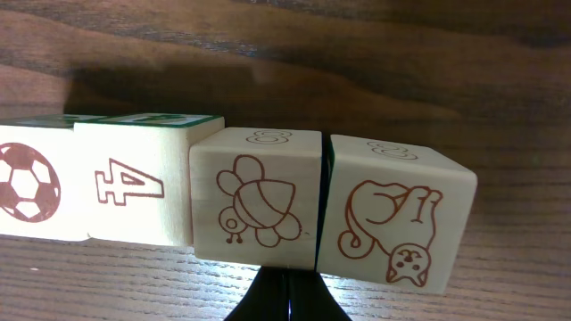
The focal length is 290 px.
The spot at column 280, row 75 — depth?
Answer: Approximately 8.8 centimetres.
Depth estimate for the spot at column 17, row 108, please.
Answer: Approximately 10.1 centimetres.
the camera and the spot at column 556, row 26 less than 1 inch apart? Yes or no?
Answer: No.
